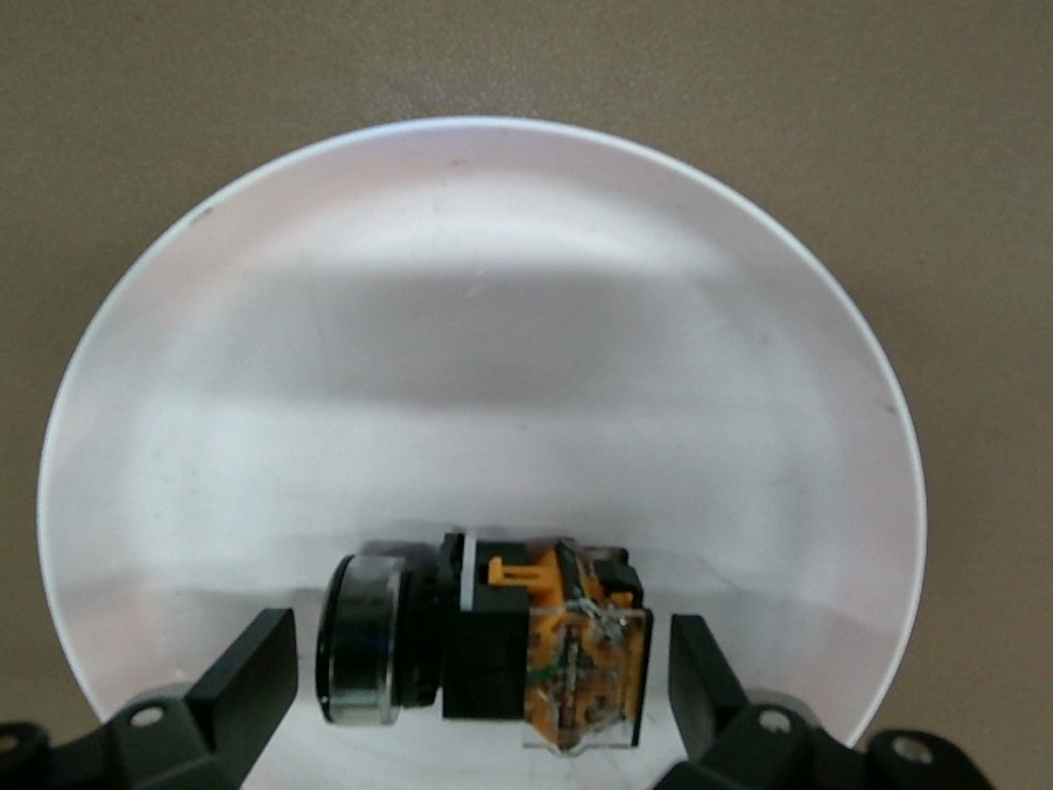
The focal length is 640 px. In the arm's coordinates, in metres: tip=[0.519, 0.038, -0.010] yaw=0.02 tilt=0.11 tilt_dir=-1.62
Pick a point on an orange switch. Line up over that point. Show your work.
Orange switch: at (494, 639)
Where the gripper would land: (488, 629)
Error right in the picture ≈ 0.003 m
Error up in the picture ≈ 0.019 m
Picture right, in the arm's axes = (cos(yaw), sin(yaw)) = (cos(0.02), sin(0.02)) = (1.000, 0.020)
Picture up, in the arm's axes = (-sin(yaw), cos(yaw)) = (-0.020, 1.000)
Move = error right × picture right + error up × picture up = 0.003 × (1.000, 0.020) + 0.019 × (-0.020, 1.000) = (0.003, 0.019) m
Goal = tip + move = (0.519, 0.038) + (0.003, 0.019) = (0.522, 0.057) m
Length of the move = √(0.003² + 0.019²) = 0.019 m
Lined up before moving (within 0.02 m)? 0.019 < 0.02, so yes
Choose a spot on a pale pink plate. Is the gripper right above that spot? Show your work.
Pale pink plate: at (477, 329)
Where the gripper would land: (488, 629)
Error right in the picture ≈ 0.001 m
Error up in the picture ≈ 0.078 m
Picture right, in the arm's axes = (cos(yaw), sin(yaw)) = (cos(0.02), sin(0.02)) = (1.000, 0.020)
Picture up, in the arm's axes = (-sin(yaw), cos(yaw)) = (-0.020, 1.000)
Move = error right × picture right + error up × picture up = 0.001 × (1.000, 0.020) + 0.078 × (-0.020, 1.000) = (-0.001, 0.078) m
Goal = tip + move = (0.519, 0.038) + (-0.001, 0.078) = (0.518, 0.116) m
Length of the move = √((-0.001)² + 0.078²) = 0.078 m
Lined up (within 0.02 m)? 0.078 ≥ 0.02, so no
